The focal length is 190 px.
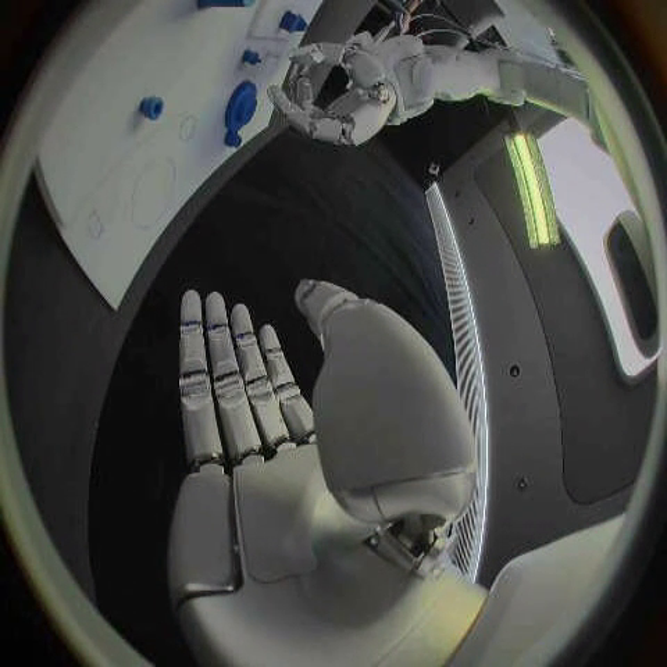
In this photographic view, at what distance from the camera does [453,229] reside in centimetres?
203.5

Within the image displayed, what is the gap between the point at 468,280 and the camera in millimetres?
1720

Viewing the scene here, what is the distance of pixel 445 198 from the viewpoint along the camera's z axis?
88.23 inches

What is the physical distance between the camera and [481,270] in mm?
1588

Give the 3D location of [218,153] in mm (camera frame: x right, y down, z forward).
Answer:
(-161, -211, 197)

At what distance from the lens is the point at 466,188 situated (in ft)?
6.189

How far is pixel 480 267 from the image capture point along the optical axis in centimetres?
160.9

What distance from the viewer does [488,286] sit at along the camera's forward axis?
148.5cm

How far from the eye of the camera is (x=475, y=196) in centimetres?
173.2

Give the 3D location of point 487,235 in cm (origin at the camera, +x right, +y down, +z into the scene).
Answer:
(179.0, -89.1, 155.9)

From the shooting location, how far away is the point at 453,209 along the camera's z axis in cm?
206.8

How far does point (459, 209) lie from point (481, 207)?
1.200 ft

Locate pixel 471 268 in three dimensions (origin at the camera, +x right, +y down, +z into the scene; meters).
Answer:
(1.613, -0.586, 1.706)
